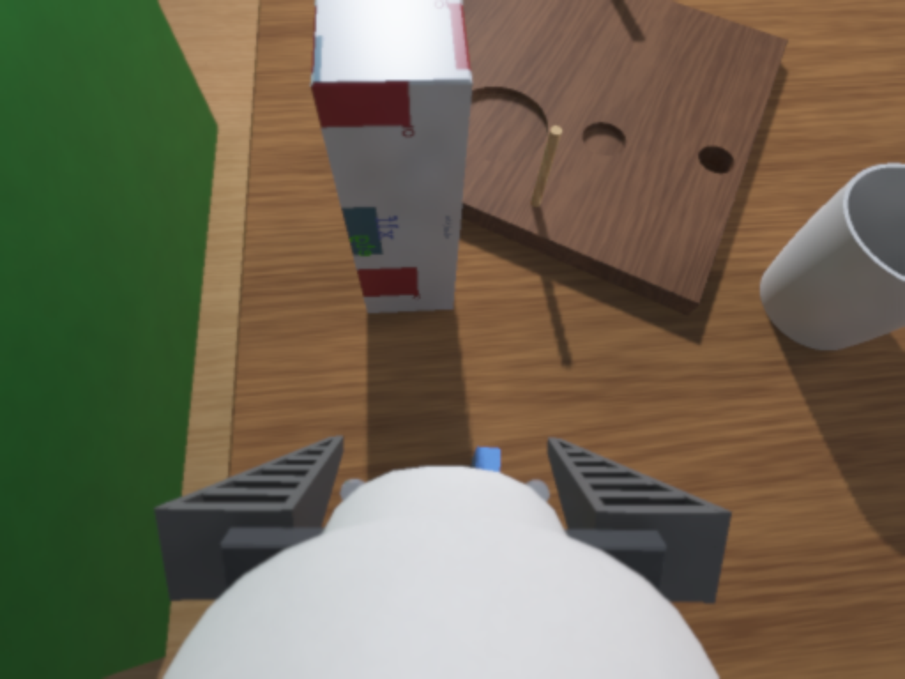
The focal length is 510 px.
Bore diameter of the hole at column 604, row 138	2.2 cm
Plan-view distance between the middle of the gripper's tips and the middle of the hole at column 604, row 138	18.3 cm
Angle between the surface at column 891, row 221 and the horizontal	87°
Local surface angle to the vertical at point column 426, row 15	90°
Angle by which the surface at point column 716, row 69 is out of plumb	90°
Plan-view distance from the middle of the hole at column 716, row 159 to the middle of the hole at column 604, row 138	5.7 cm
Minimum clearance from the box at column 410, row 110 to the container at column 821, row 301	13.9 cm
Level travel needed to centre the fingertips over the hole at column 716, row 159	20.4 cm
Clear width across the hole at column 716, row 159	1.8 cm
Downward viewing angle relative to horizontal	66°
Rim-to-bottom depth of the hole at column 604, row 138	0.4 cm
